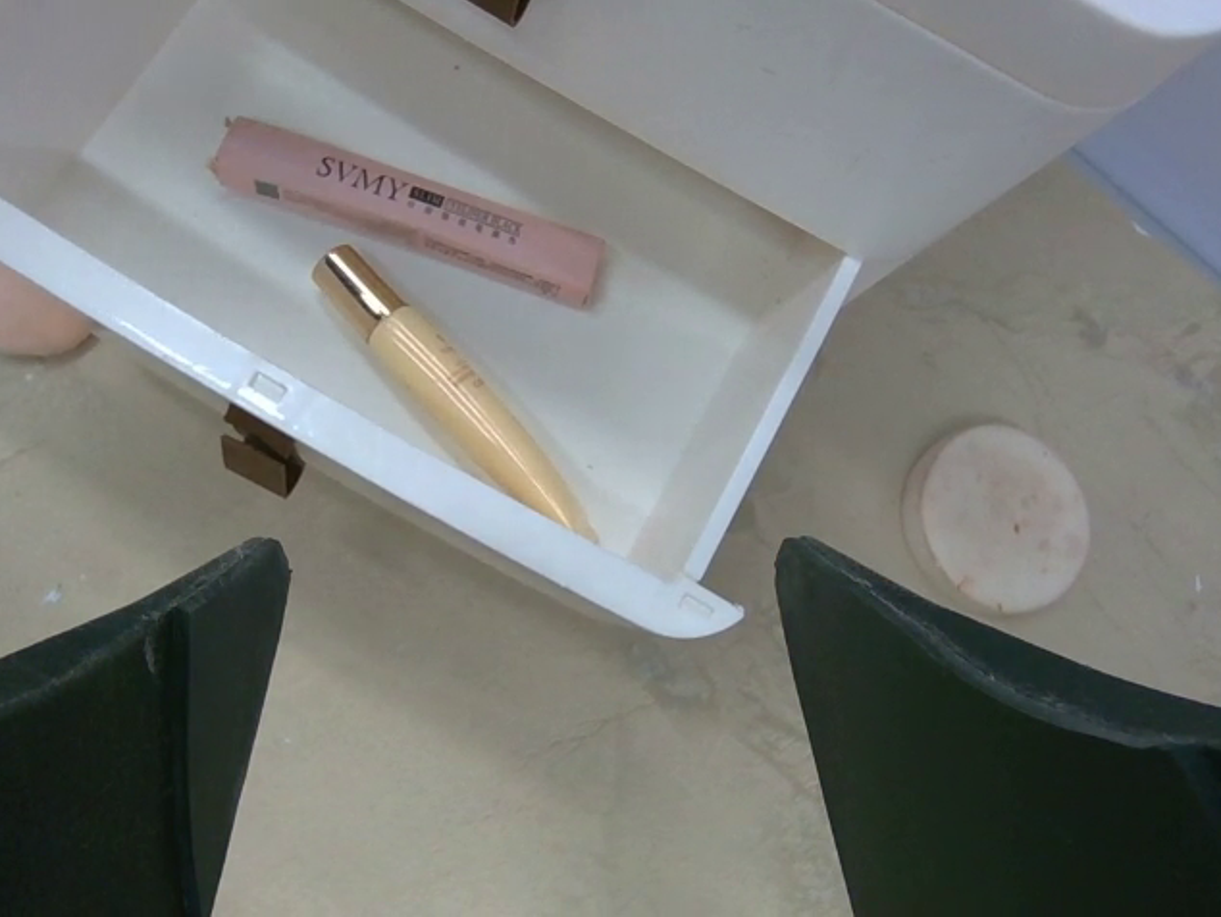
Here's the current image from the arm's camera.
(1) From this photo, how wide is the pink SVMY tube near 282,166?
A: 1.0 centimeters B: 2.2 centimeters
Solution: B
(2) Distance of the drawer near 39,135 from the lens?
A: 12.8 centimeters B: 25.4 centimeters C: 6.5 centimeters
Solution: B
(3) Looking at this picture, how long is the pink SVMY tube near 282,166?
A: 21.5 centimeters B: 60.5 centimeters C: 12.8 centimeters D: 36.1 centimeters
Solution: C
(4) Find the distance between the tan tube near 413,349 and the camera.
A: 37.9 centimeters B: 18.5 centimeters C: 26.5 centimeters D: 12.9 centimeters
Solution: C
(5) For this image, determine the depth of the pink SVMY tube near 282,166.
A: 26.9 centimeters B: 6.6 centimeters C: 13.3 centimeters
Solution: A
